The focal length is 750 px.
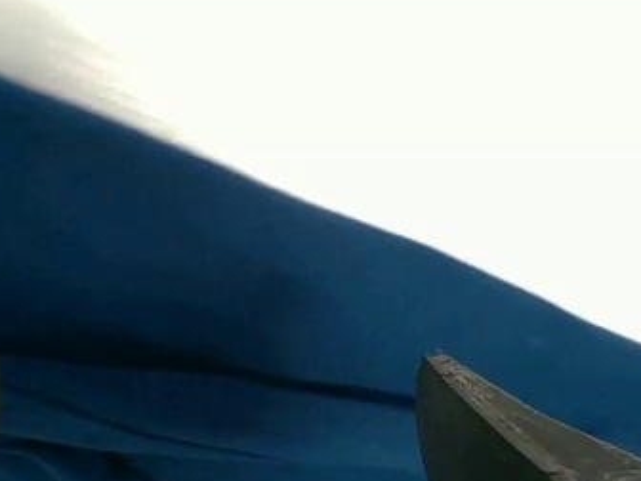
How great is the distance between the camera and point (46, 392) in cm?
17.4

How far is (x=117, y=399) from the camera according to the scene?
0.18 meters

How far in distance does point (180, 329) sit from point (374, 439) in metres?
0.07

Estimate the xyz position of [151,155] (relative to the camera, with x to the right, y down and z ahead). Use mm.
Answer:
(-39, -19, 170)

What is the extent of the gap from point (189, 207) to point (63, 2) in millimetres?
52

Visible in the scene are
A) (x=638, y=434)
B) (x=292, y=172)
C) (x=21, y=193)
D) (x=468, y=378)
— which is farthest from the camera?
(x=638, y=434)

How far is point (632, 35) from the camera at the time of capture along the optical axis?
20.6cm

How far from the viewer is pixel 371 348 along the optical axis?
20.9 cm

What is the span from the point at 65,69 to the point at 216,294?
2.54 inches

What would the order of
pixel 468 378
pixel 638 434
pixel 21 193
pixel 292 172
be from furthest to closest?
pixel 638 434
pixel 292 172
pixel 21 193
pixel 468 378

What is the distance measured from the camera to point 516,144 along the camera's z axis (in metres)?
0.21

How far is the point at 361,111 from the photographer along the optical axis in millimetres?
189

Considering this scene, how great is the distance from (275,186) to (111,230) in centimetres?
4.2

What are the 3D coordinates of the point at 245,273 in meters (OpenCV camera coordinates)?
(-0.019, 0.008, 0.188)

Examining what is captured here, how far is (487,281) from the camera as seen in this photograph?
0.21m

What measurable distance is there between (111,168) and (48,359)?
0.165ft

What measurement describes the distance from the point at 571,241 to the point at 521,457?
140 millimetres

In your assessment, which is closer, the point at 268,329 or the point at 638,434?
the point at 268,329

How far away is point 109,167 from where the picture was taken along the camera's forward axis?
0.17 meters

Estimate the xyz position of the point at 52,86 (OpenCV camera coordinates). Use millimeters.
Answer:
(-59, -34, 163)

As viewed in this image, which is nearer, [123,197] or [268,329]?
[123,197]

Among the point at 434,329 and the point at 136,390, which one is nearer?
the point at 136,390

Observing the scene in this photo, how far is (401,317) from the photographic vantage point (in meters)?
0.21
